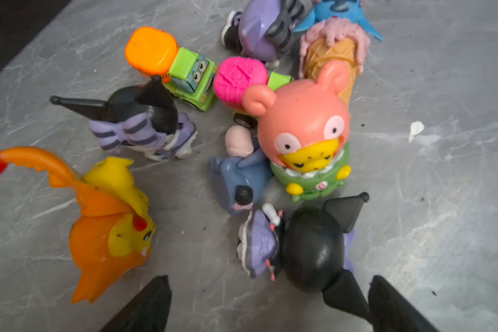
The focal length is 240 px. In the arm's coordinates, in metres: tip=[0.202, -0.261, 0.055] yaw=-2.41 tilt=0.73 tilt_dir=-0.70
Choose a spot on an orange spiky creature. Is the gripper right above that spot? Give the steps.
Orange spiky creature: pixel (114, 229)
Where the gripper would land: (273, 275)
Gap right in the image ≈ -0.074 m
Gap up in the image ≈ 0.022 m
Image right, in the arm's axes = (cos(yaw), sin(yaw)) = (cos(-2.41), sin(-2.41)) = (-0.744, -0.668)
Image up, in the arm's axes = (-sin(yaw), cos(yaw)) = (0.668, -0.744)
Move = gap right × image right + gap up × image up = -0.074 × (-0.744, -0.668) + 0.022 × (0.668, -0.744) = (0.070, 0.033) m
New position = tip + move = (0.202, -0.261) + (0.070, 0.033) = (0.272, -0.228) m
Length of the move = √(0.070² + 0.033²) = 0.077 m
Lined up (within 0.02 m)? 0.077 ≥ 0.02, so no
